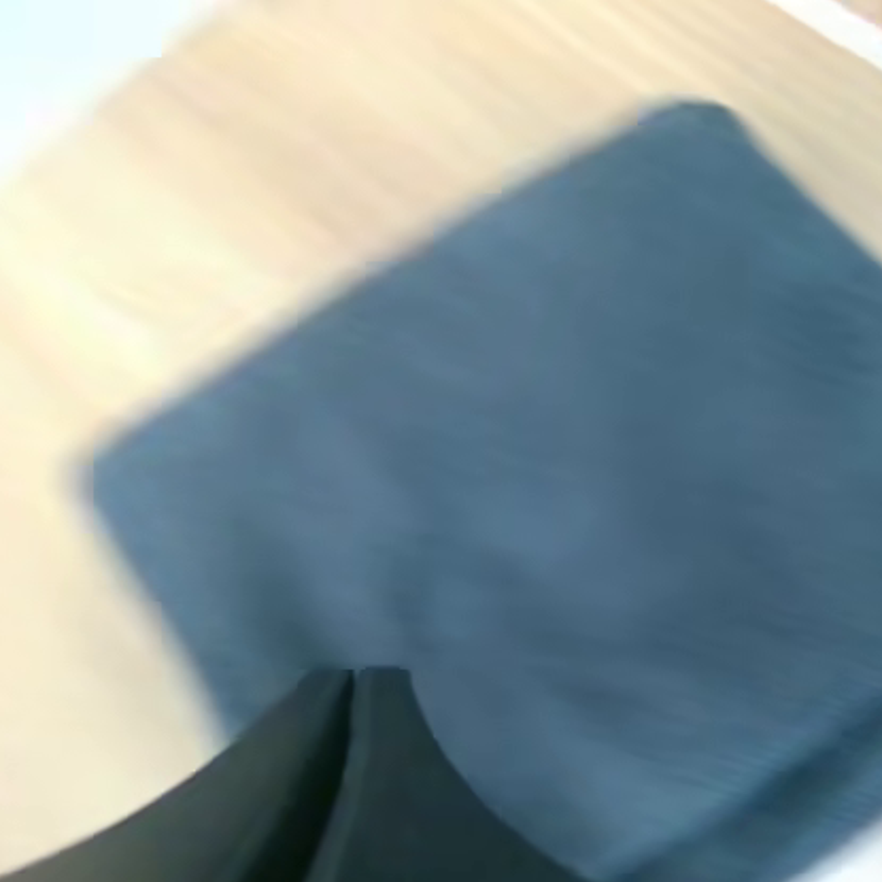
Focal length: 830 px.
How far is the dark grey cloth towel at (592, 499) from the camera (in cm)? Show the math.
Actual span ≈ 19.6 cm
Opposite edges: (412, 256), (843, 839)
Span in the image = √((843 − 412)² + (839 − 256)²) = 725 px
Depth = focal length × actual span / span in the image = 830 × 19.6 / 725 = 22.4 cm
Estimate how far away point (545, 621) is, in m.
0.217
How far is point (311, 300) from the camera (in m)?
0.259
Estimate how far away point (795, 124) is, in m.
0.250
